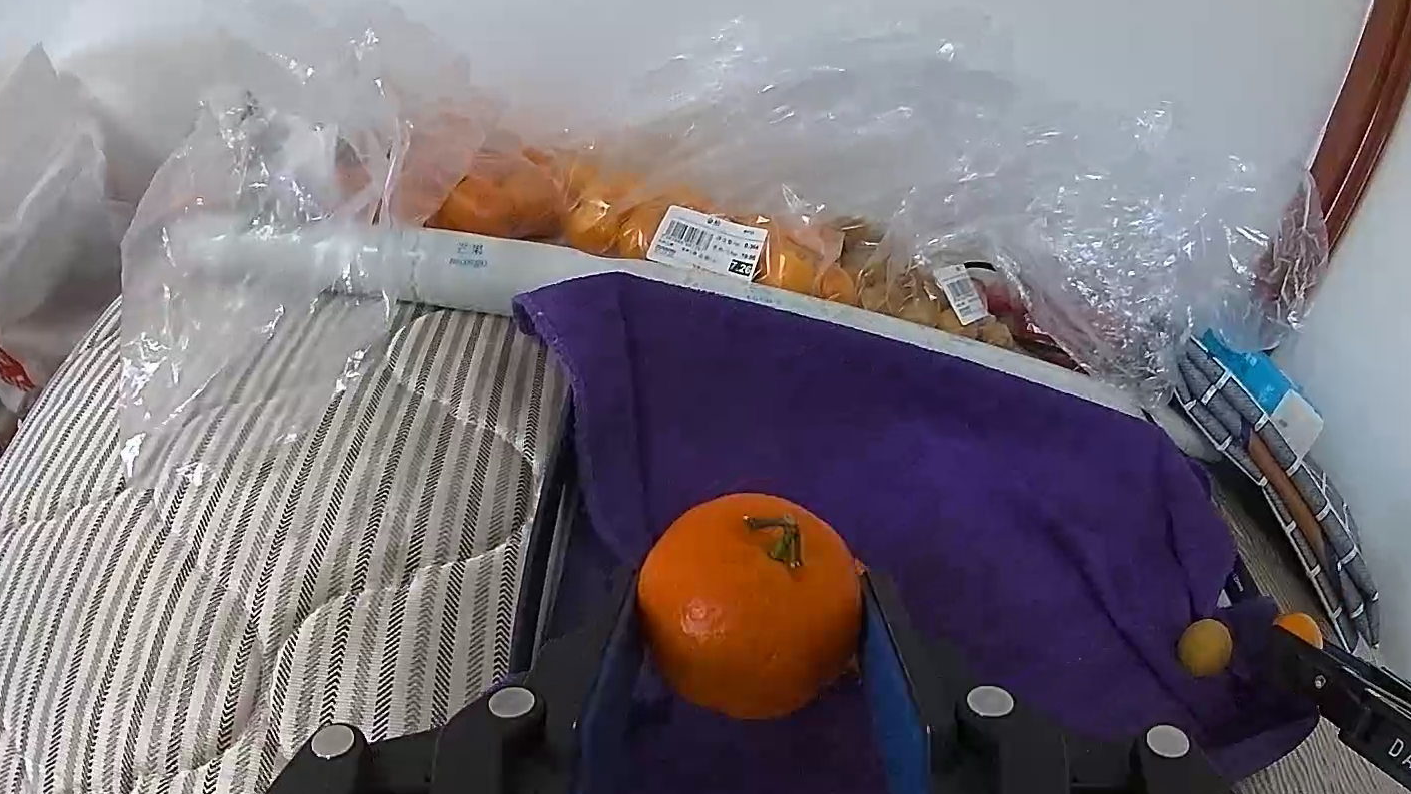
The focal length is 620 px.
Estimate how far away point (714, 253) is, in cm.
31.8
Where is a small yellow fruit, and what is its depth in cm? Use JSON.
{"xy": [1205, 645], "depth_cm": 19.5}
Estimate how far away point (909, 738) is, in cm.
7.5
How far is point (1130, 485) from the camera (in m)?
0.286
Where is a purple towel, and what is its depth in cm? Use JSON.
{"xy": [940, 463], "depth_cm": 26.6}
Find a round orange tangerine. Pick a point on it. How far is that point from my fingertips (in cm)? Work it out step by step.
Where the fingertips would meet: pixel (747, 586), depth ≈ 13.1 cm
Round orange tangerine: pixel (748, 602), depth ≈ 10.0 cm
Ahead = object depth - fingertip depth = 10.0 - 13.1 = -3.1 cm
Right of the fingertips ≈ 0.0 cm
Down from the fingertips ≈ -0.5 cm
Straight-line distance = sqrt(ahead^2 + right^2 + down^2) = sqrt((-3.1)^2 + 0.0^2 + (-0.5)^2) = 3.1 cm
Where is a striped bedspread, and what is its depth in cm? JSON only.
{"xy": [257, 534], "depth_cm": 14.6}
